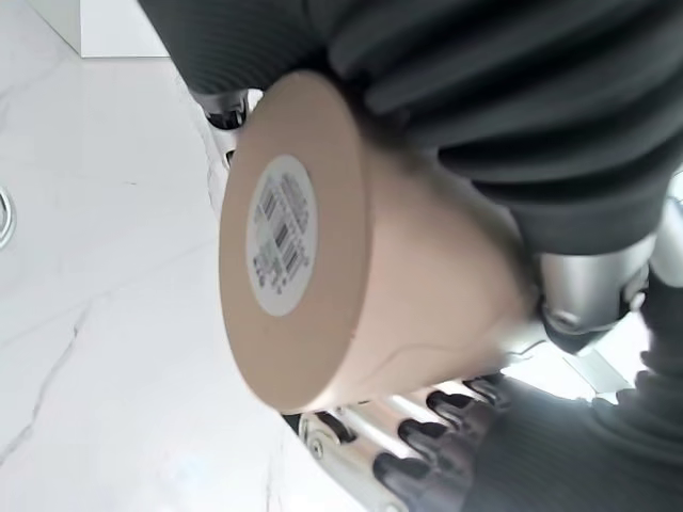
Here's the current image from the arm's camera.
From the viewpoint of this photo, the surface at [285, 78] is 3.1 inches away.
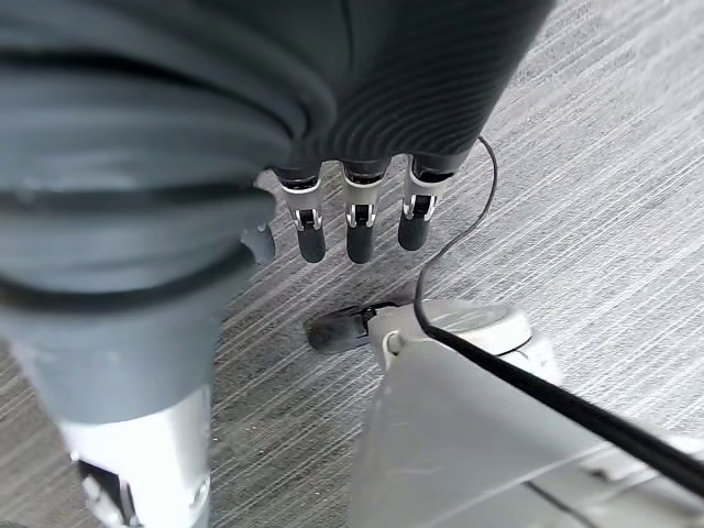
From the viewpoint of this photo, the surface at [590, 103] is 22.1 inches away.
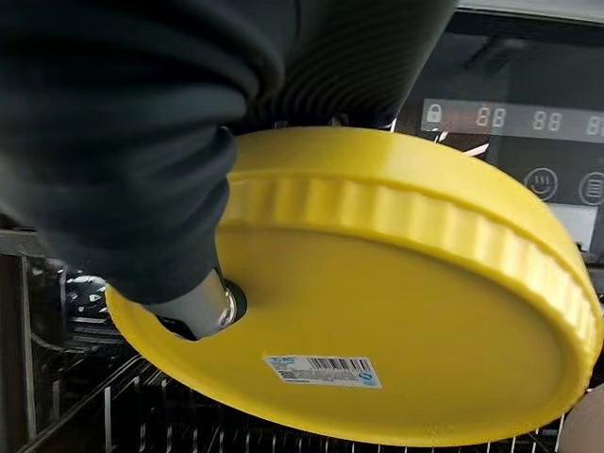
From the viewpoint of this photo, the surface at [541, 270] is 3.4 inches away.
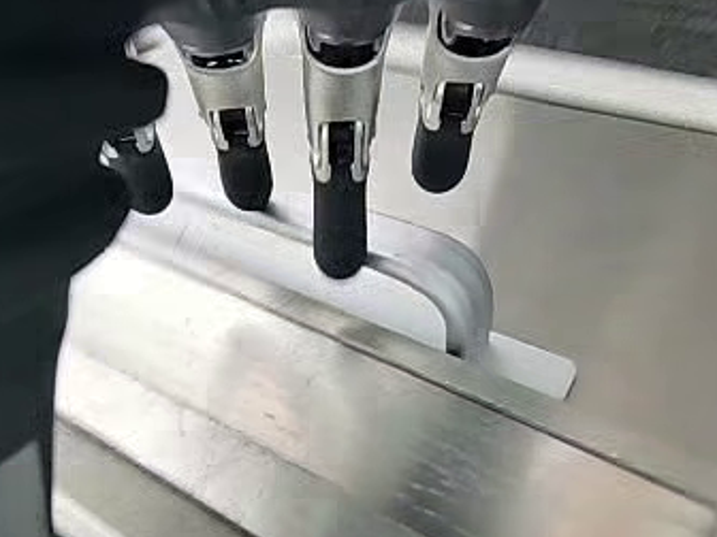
From the viewpoint of this photo, the surface at [355, 254] is 6.6 inches away.
